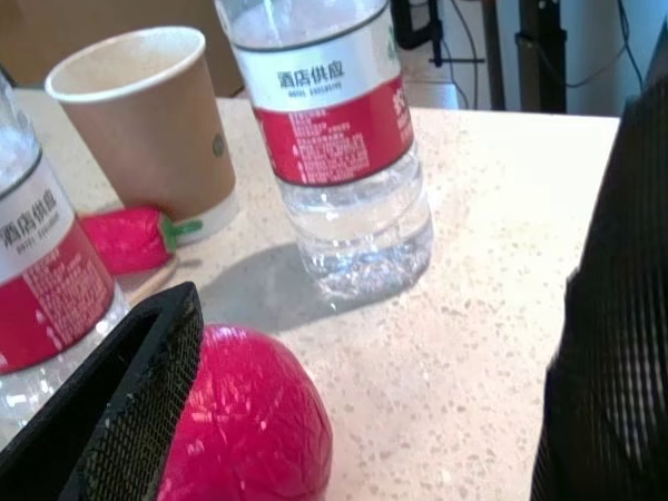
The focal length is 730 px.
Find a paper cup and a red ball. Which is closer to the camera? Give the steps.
Paper cup: at (133, 89), depth ≈ 33.2 cm
Red ball: at (252, 445), depth ≈ 20.4 cm
Comparison: 20.4 < 33.2
Closer to the camera: red ball
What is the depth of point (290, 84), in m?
0.267
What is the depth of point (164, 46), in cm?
38.0
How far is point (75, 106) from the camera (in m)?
0.338
